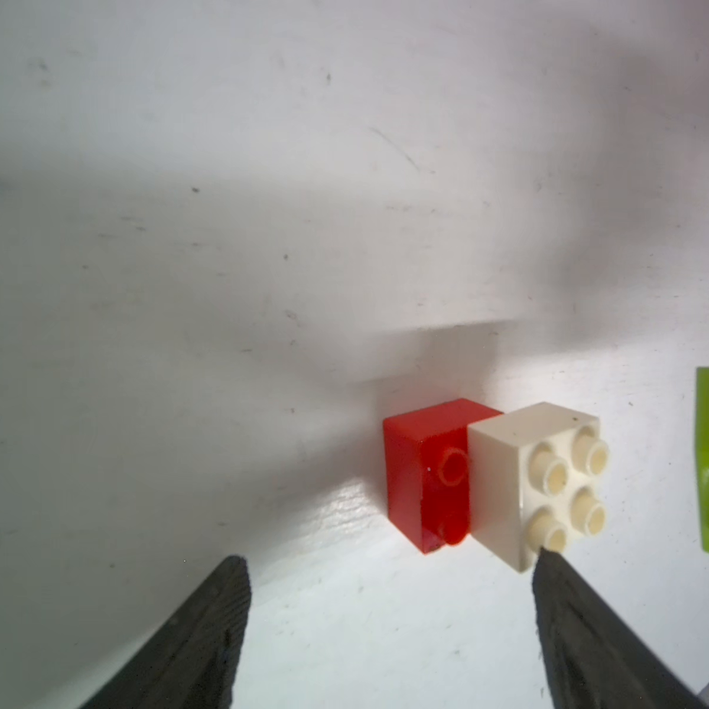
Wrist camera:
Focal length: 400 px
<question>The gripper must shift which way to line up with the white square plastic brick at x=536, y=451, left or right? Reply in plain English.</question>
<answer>Pretty sure it's right.</answer>
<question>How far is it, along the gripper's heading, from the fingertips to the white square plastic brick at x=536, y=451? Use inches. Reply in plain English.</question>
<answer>0.5 in ahead.</answer>
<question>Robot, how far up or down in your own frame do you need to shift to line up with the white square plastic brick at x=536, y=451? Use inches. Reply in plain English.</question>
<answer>About 1.0 in up.</answer>
